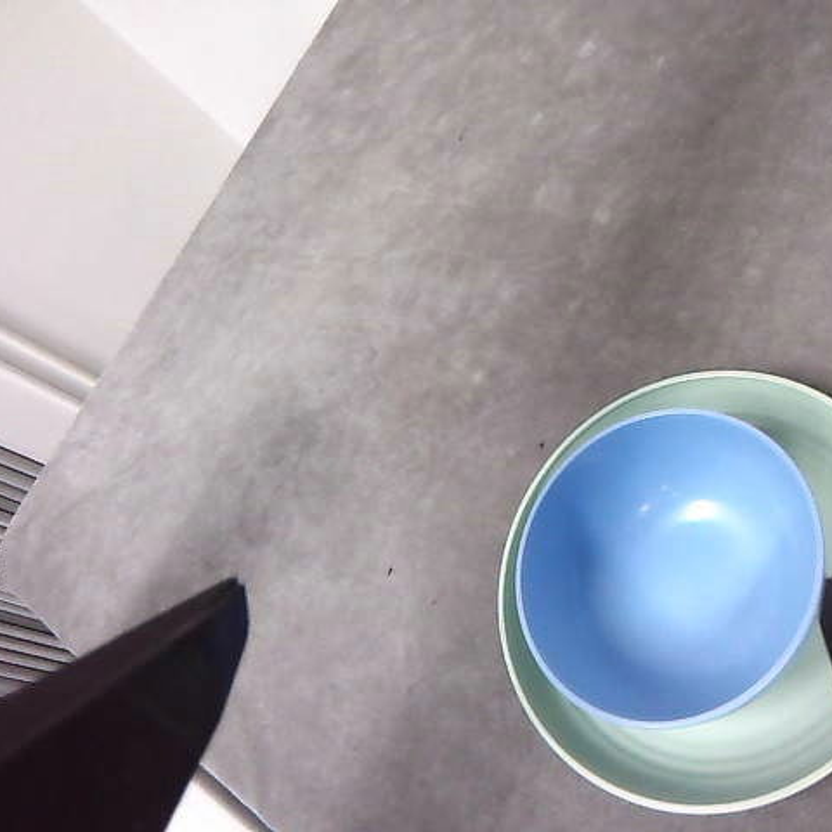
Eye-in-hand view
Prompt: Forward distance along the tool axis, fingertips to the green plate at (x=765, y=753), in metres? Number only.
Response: 0.149

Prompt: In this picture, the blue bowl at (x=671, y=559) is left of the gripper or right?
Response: right

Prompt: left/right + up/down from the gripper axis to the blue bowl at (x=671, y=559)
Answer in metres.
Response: 0.067 right, then 0.132 down

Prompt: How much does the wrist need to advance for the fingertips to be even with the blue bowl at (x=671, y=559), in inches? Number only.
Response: 8.9

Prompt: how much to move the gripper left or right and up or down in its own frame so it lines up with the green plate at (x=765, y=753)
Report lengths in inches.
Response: 3.8 right, then 7.0 down

